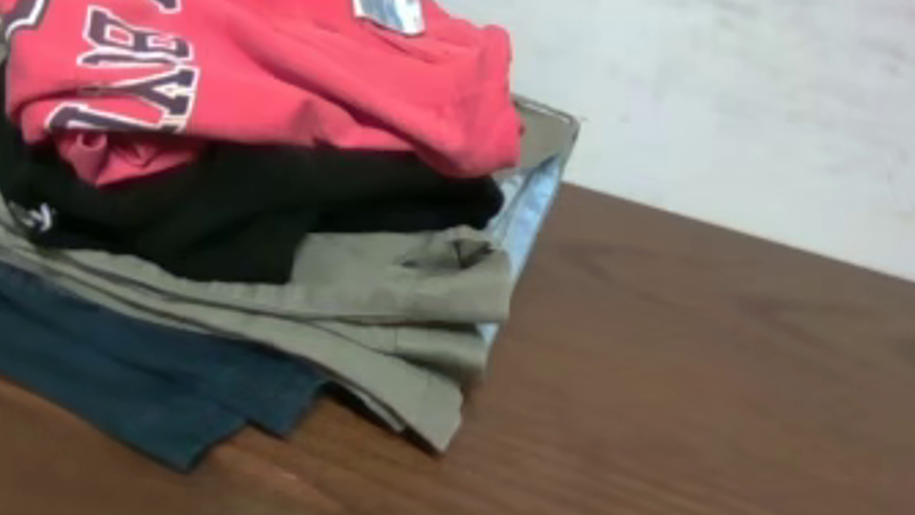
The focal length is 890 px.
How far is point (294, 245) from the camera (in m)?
0.35
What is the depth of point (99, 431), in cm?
32.8
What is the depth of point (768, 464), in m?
0.40
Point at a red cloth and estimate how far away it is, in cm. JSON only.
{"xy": [187, 31], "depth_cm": 35.7}
